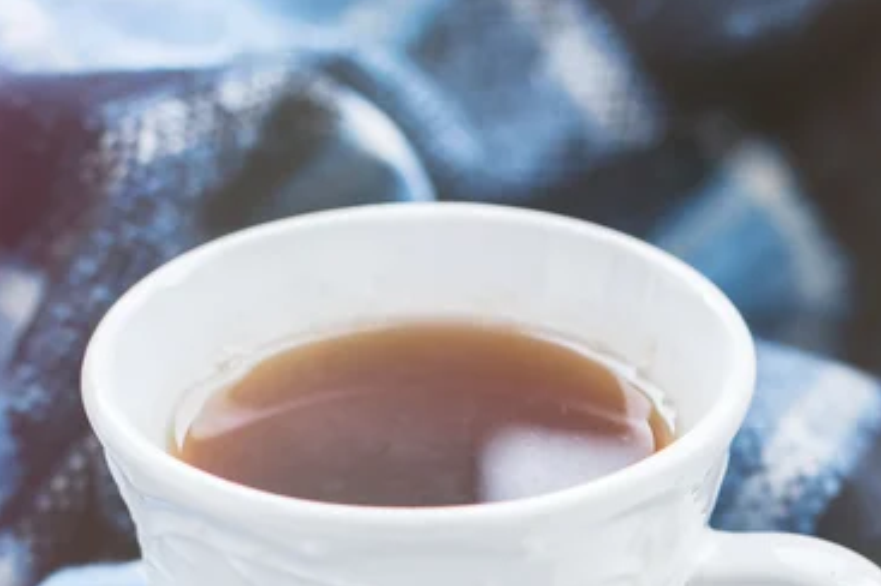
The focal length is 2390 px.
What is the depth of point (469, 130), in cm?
46.5
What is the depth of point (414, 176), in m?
0.45
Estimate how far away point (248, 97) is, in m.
0.43
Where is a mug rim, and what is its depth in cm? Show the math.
Pixel: (414, 519)
Opposite edges: (82, 390), (754, 380)
Size in the image = √((754 - 82)² + (390 - 380)²) = 672 px
Actual size ≈ 8.8 cm
Depth = focal length × actual size / size in the image = 2390 × 8.8 / 672 = 31.3 cm
